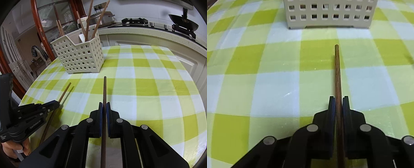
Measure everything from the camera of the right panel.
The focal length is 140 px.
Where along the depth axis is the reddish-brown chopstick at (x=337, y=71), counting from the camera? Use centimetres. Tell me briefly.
The distance from the camera to the reddish-brown chopstick at (x=337, y=71) is 16.2 centimetres.

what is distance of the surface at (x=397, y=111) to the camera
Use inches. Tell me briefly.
In this image, the depth of the surface at (x=397, y=111) is roughly 5.3 inches.

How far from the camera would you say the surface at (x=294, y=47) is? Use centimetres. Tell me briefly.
The surface at (x=294, y=47) lies at roughly 19.8 centimetres from the camera.

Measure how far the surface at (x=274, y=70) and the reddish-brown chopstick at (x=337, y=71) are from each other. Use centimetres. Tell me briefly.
As the crow flies, the surface at (x=274, y=70) to the reddish-brown chopstick at (x=337, y=71) is 8.0 centimetres.

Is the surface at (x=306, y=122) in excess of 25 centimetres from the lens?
no

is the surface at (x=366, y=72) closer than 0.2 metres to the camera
yes

